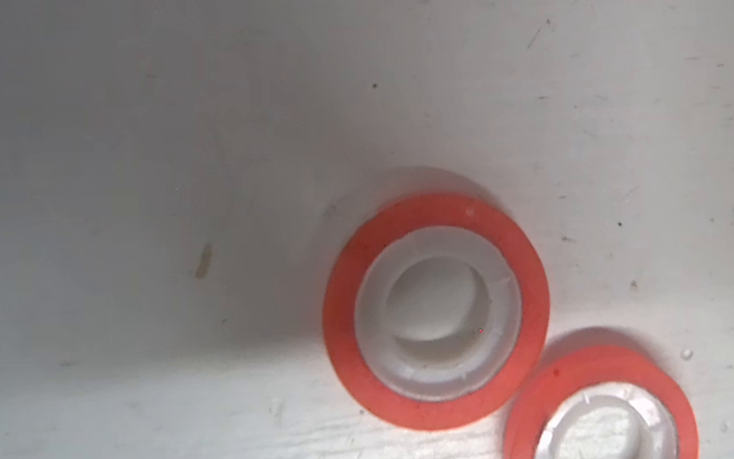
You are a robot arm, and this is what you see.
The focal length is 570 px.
What depth would a depth sensor at the camera report for the spot at column 425, row 145? No need to be exact.
135 mm.

What's the distance from my viewpoint to the spot at column 323, row 372? No need to be exact.
144 mm.

Depth to the spot at column 220, row 343, please. No need to be exact.
143 mm.

From the camera, how far is the spot at column 519, row 434? No need to be exact.
142 mm.

Estimate how far from the lens the spot at column 486, row 175 is. No need to be exact.
136 mm.

